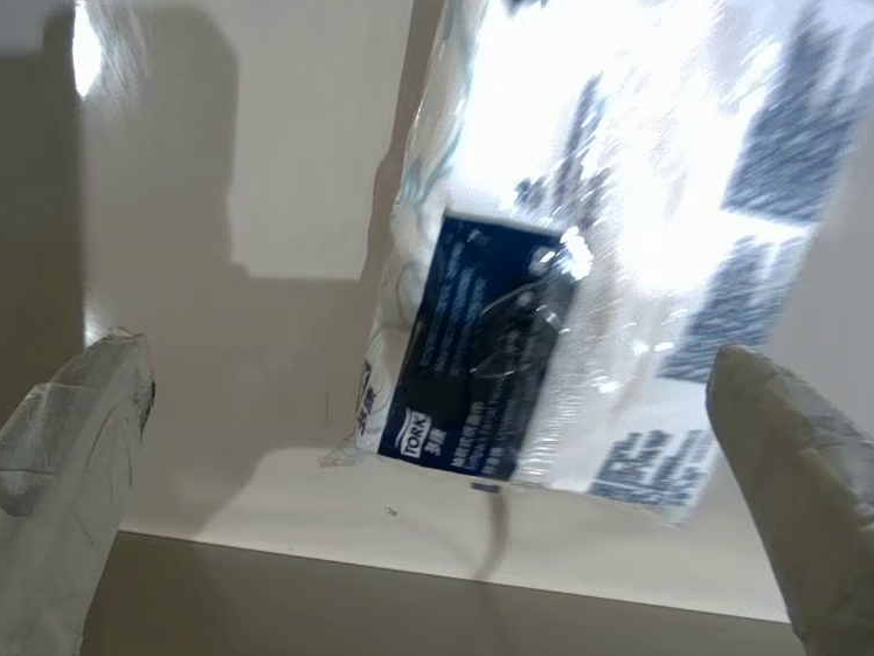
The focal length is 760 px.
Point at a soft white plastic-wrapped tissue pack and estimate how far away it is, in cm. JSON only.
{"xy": [650, 97], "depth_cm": 17.9}
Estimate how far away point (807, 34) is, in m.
0.171
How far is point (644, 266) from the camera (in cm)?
19.1
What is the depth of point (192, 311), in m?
0.247
